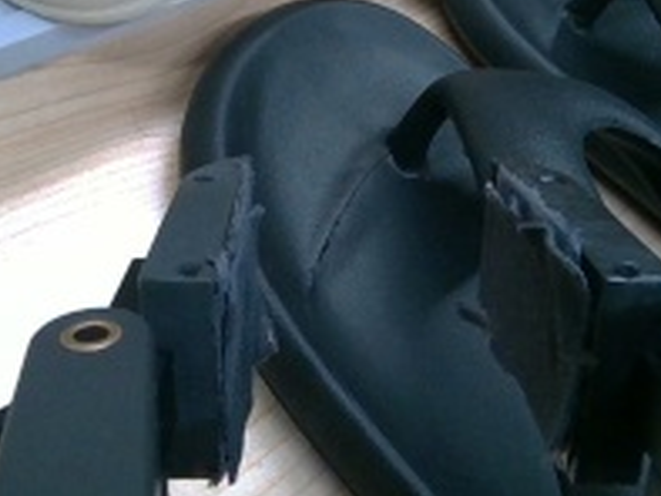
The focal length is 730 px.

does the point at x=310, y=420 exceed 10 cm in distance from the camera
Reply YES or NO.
YES

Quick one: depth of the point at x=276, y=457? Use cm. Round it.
17 cm

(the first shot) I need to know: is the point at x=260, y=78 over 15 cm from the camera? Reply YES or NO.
YES

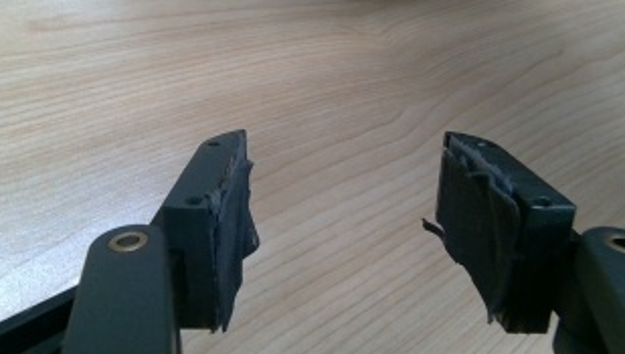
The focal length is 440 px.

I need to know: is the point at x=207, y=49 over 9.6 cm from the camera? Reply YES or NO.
YES

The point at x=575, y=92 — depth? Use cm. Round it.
29 cm

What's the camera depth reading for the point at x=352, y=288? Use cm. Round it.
18 cm

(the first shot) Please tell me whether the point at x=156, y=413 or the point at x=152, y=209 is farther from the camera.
the point at x=152, y=209

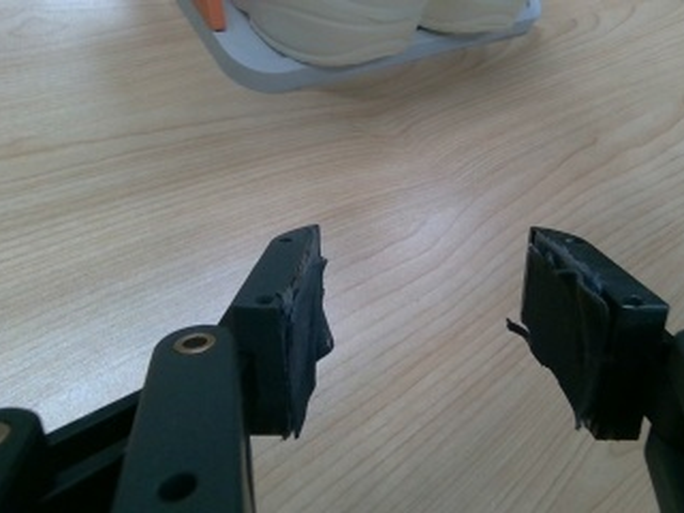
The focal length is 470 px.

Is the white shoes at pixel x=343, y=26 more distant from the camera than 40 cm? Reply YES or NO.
NO

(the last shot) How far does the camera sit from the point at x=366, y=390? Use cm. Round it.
17 cm

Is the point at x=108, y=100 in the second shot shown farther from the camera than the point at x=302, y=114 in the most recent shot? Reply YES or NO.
NO

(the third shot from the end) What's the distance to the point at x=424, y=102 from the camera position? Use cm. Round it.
19 cm

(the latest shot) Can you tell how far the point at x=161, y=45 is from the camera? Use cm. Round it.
22 cm

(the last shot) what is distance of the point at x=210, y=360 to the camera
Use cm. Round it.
7 cm

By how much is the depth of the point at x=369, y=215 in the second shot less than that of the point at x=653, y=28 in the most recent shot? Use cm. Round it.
19 cm

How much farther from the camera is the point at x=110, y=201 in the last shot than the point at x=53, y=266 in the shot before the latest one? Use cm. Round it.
3 cm

